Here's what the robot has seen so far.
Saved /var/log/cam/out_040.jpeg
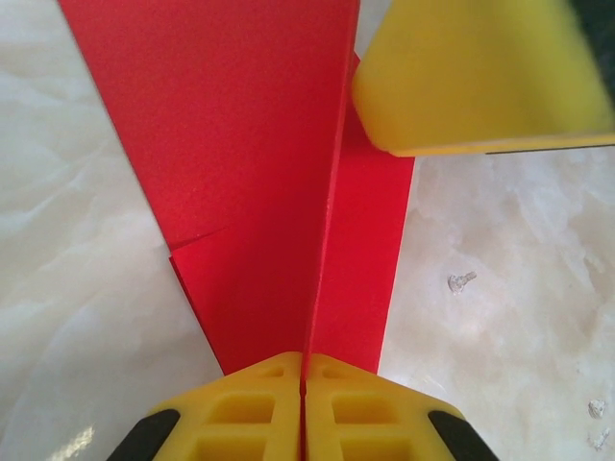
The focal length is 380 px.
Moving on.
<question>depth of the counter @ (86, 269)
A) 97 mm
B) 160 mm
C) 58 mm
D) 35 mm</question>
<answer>A</answer>
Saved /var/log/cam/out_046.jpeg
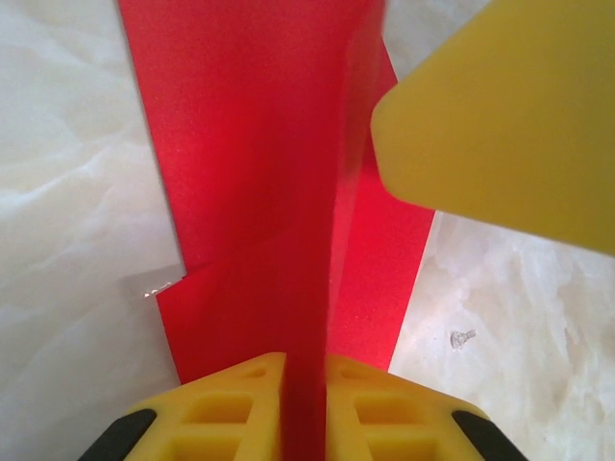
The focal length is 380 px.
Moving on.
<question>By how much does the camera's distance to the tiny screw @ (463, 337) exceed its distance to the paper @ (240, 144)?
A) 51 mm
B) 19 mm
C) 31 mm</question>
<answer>C</answer>
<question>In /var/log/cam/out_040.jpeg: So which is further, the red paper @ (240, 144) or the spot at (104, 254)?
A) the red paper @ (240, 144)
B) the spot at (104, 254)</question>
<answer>A</answer>
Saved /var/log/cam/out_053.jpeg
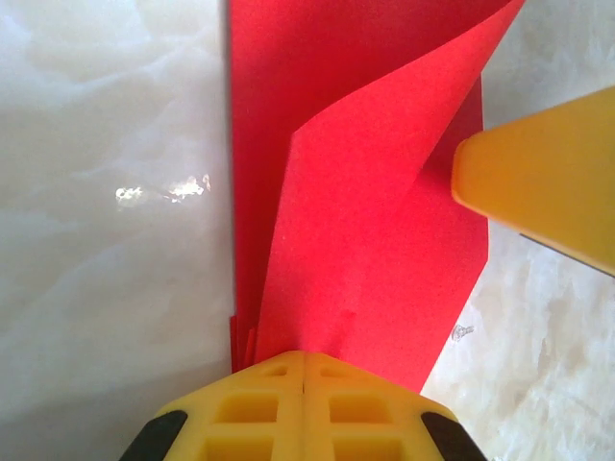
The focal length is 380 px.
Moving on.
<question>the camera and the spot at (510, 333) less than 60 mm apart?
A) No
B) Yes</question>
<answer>A</answer>
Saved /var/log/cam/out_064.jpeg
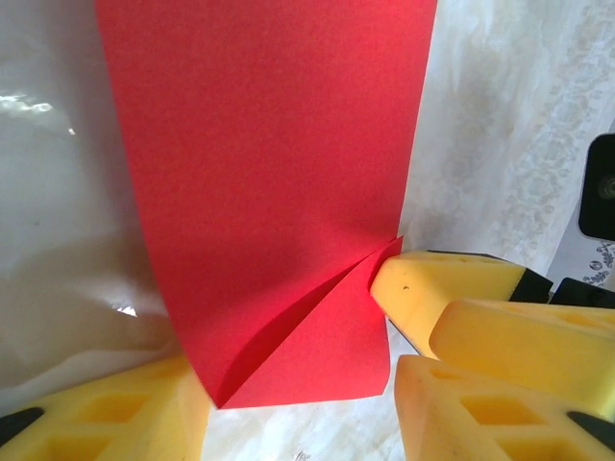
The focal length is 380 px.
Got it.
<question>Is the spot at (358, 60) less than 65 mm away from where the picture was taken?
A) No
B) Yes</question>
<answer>A</answer>
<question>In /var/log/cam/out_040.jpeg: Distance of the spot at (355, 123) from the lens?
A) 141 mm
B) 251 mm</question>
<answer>A</answer>
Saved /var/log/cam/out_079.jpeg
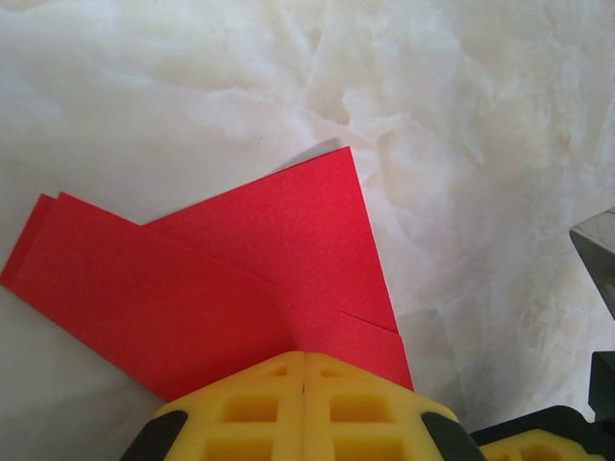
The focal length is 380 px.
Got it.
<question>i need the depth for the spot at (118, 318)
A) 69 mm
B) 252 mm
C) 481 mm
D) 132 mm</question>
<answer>A</answer>
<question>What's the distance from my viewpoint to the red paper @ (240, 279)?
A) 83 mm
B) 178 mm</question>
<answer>A</answer>
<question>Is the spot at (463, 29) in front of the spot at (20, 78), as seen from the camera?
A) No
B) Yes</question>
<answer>A</answer>
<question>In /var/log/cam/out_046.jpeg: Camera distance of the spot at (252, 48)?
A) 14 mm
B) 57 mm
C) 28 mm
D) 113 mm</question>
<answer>D</answer>
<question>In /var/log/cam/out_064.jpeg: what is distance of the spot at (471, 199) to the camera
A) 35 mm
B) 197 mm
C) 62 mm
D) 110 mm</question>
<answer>B</answer>
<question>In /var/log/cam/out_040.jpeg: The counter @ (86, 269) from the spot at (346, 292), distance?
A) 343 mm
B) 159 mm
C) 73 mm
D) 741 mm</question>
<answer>C</answer>
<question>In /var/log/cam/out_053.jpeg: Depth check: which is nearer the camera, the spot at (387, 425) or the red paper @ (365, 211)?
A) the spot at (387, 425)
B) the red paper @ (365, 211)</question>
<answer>A</answer>
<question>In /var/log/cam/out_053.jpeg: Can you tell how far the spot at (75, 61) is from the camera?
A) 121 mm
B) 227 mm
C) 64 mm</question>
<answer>C</answer>
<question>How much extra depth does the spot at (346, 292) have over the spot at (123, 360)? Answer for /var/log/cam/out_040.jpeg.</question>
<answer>25 mm</answer>
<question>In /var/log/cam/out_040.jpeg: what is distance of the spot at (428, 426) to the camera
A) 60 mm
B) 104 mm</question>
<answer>A</answer>
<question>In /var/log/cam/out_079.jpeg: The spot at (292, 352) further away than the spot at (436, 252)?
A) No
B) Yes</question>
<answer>A</answer>
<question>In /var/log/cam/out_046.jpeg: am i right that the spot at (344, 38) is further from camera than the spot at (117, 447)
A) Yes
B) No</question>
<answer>A</answer>
